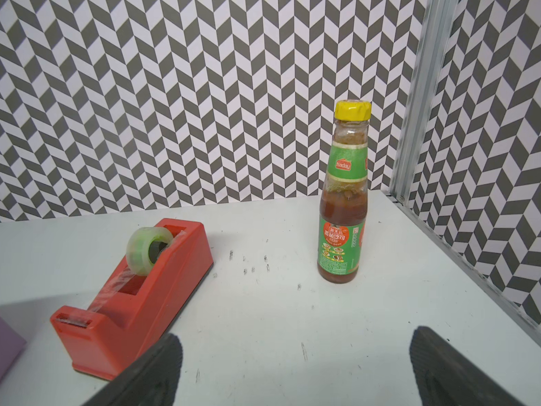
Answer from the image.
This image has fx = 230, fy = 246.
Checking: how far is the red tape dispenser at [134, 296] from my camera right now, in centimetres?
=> 21.4 cm
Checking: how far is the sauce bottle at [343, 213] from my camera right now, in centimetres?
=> 24.5 cm
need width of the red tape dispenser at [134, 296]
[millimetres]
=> 78 mm
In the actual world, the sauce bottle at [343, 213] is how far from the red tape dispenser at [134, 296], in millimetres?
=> 218 mm
